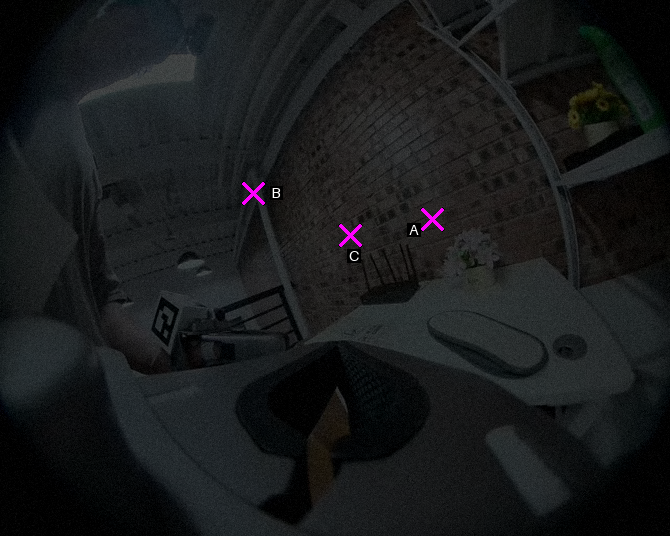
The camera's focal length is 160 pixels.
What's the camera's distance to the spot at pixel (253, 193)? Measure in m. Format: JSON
{"answer_m": 2.22}
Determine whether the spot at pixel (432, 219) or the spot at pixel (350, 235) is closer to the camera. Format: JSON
{"answer": "spot at pixel (432, 219)"}
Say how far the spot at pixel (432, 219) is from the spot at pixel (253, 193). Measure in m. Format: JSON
{"answer_m": 2.47}
